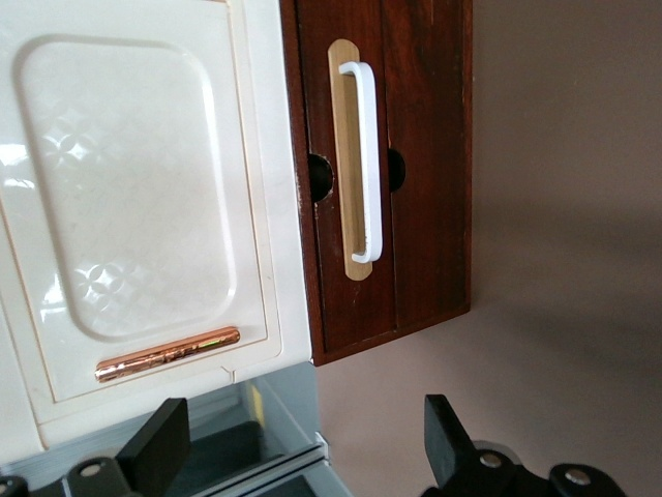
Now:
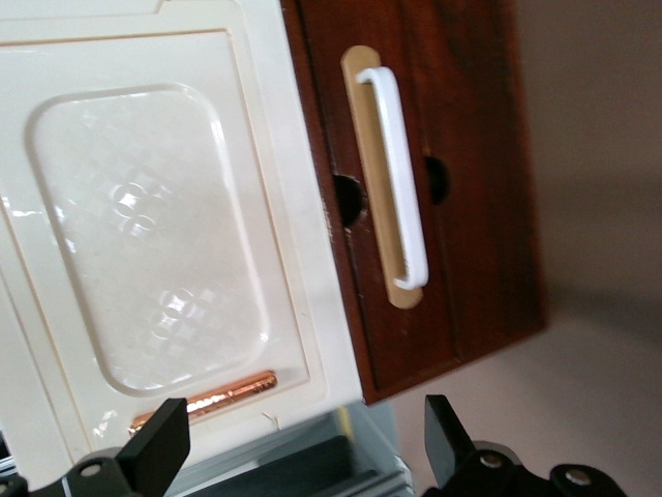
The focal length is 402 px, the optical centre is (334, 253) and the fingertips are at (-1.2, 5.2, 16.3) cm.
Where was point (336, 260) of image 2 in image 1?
[302, 231]
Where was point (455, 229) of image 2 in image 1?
[406, 216]
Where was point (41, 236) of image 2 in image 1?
[21, 171]
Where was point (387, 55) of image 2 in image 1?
[366, 52]
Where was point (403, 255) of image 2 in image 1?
[363, 233]
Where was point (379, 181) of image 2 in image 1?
[348, 164]
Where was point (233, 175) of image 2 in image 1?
[218, 140]
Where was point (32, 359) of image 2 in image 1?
out of view
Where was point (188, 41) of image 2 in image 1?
[190, 6]
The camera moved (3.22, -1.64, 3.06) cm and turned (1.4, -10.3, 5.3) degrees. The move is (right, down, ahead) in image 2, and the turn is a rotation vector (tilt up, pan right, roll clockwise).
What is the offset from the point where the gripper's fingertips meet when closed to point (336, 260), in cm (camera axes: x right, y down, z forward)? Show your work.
Match in image 1: (302, 231)
Lens distortion: small
With the camera's turn undone = (302, 231) rotated by (-1.4, 10.3, -5.3) degrees = (373, 241)
Parallax in x = 373 − 336 = 37 px
Pixels from centre = 373 − 334 = 39 px
Depth = (focal length × move right − pixels from centre × move ahead) / parallax = (402 × 3.22 − 39 × 3.06) / 37 = (1294.44 − 119.34) / 37 = 1175.1 / 37 = 31.8 cm
Right of the camera = (x − centre x) × depth / focal length = (336 − 334) × 31.8 / 402 = 0.2 cm
Down from the camera = (y − centre y) × depth / focal length = (260 − 253) × 31.8 / 402 = 0.6 cm
Offset = (right, down, depth) − fingertips = (0.2, 0.6, 31.8) − (-1.2, 5.2, 16.3) = (1.4, -4.6, 15.5) cm
Between the fingers? no
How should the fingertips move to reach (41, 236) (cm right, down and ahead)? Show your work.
Match in image 1: (21, 171)
Lens distortion: small
With the camera's turn undone = (21, 171) rotated by (-1.4, 10.3, -5.3) degrees = (120, 212)
Parallax in x = 120 − 41 = 79 px
Pixels from centre = 120 − 334 = -214 px
Depth = (focal length × move right − pixels from centre × move ahead) / parallax = (402 × 3.22 − (-214) × 3.06) / 79 = (1294.44 − (-654.84)) / 79 = 1949.28 / 79 = 24.7 cm
Right of the camera = (x − centre x) × depth / focal length = (41 − 334) × 24.7 / 402 = -18.0 cm
Down from the camera = (y − centre y) × depth / focal length = (236 − 253) × 24.7 / 402 = -1.0 cm
Offset = (right, down, depth) − fingertips = (-18.0, -1.0, 24.7) − (-1.2, 5.2, 16.3) = (-16.8, -6.2, 8.4) cm
Between the fingers? no
